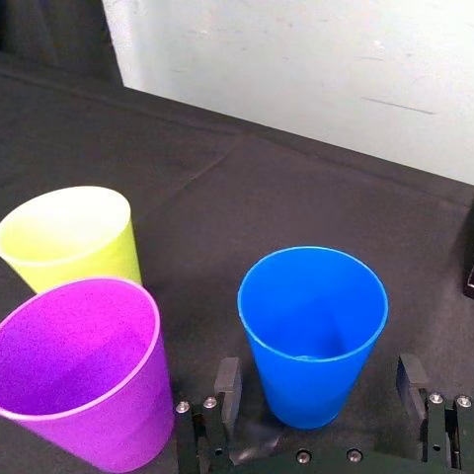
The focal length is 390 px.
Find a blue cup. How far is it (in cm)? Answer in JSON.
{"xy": [312, 335], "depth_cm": 22.5}
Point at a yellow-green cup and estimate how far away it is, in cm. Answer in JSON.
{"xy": [66, 236], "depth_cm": 22.8}
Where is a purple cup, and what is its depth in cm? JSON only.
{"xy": [76, 368], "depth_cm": 18.9}
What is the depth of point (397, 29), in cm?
56.3
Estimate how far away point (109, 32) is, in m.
0.70
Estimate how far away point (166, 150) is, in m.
0.41
